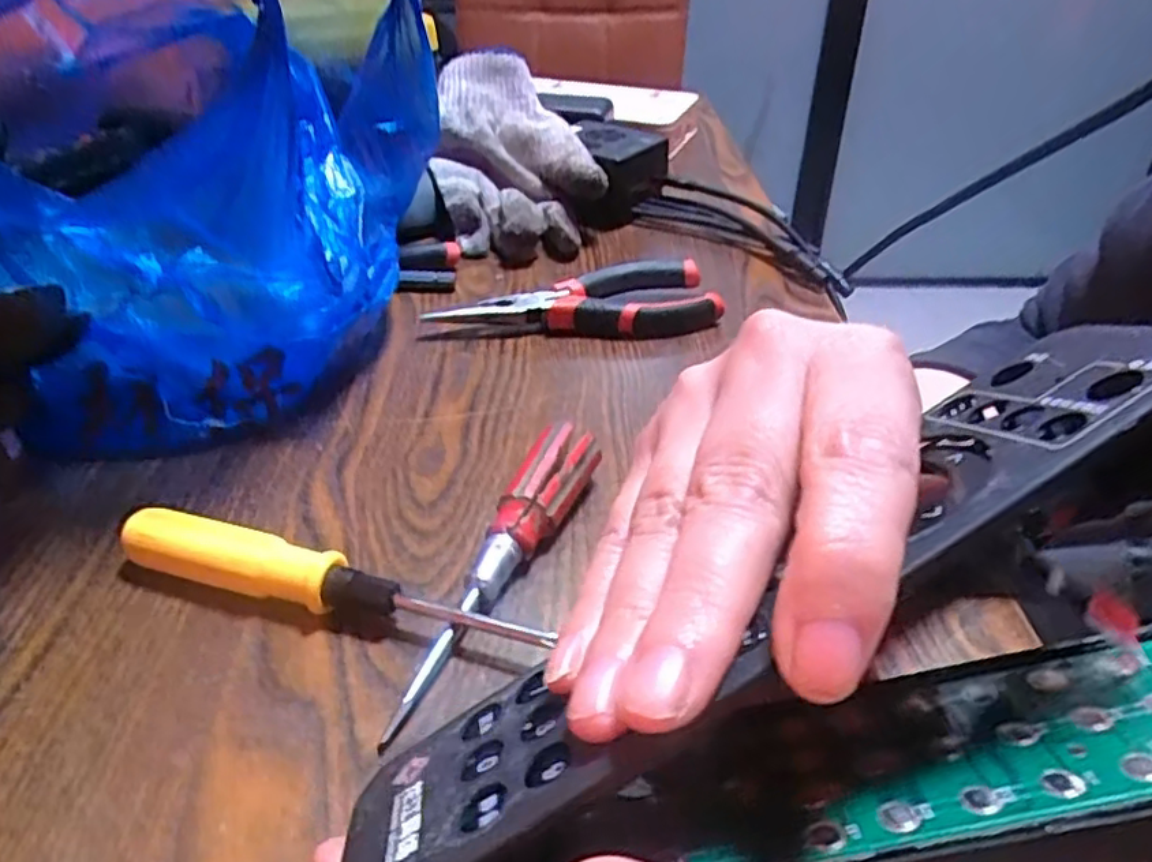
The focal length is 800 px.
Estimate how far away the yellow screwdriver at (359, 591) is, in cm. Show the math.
Opposite edges: (121, 528), (556, 645)
Physical span across the view ~ 15.0 cm
Apparent span = sqrt((556 - 121)**2 + (645 - 528)**2) = 450 px
Depth = focal length * physical span / apparent span = 800 * 15.0 / 450 = 26.7 cm
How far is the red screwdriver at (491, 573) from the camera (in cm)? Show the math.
Opposite edges: (577, 437), (381, 754)
Physical span across the view ~ 12.8 cm
Apparent span = sqrt((577 - 381)**2 + (754 - 437)**2) = 373 px
Depth = focal length * physical span / apparent span = 800 * 12.8 / 373 = 27.5 cm
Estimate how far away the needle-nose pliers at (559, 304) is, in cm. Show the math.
Opposite edges: (420, 319), (725, 305)
Physical span across the view ~ 16.6 cm
Apparent span = sqrt((725 - 420)**2 + (319 - 305)**2) = 305 px
Depth = focal length * physical span / apparent span = 800 * 16.6 / 305 = 43.5 cm
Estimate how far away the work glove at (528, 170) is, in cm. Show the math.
Opposite edges: (512, 53), (512, 266)
Physical span across the view ~ 14.1 cm
Apparent span = 266 - 53 = 213 px
Depth = focal length * physical span / apparent span = 800 * 14.1 / 213 = 53.0 cm
